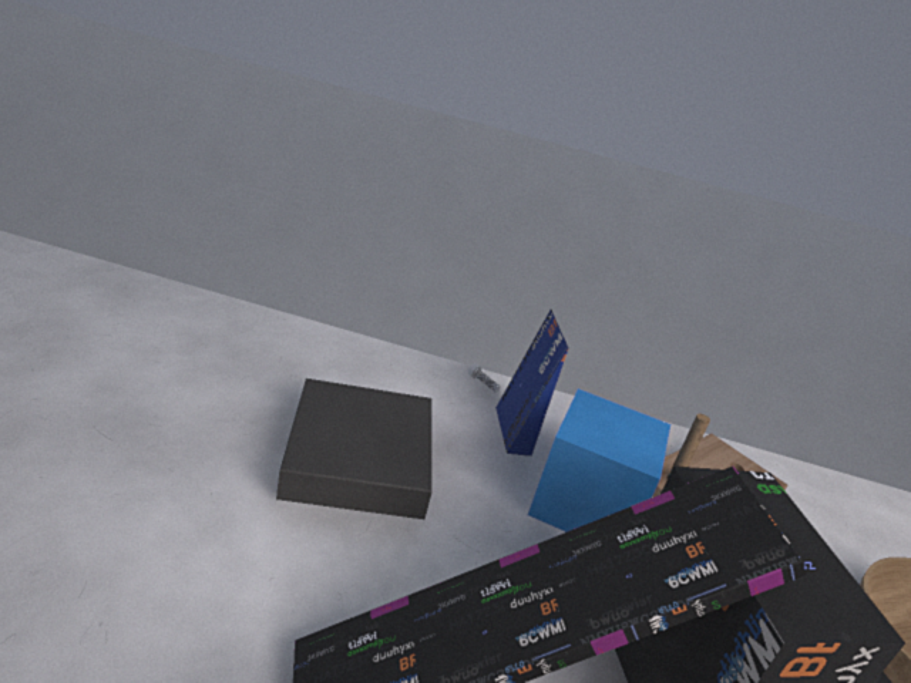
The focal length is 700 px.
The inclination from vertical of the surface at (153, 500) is 90 degrees.
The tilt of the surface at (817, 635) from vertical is 89 degrees.
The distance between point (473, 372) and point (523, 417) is 7.9 cm.
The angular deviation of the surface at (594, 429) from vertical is 90 degrees.
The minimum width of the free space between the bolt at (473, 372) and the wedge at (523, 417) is 1.4 cm.
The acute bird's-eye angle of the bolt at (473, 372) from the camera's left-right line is 49 degrees.
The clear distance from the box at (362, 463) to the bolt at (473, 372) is 6.5 cm.
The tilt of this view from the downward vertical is 61 degrees.
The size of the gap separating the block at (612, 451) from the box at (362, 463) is 5.8 cm.
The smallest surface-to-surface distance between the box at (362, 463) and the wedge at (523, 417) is 5.0 cm.
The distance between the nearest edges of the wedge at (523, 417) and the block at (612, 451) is 1.2 cm.
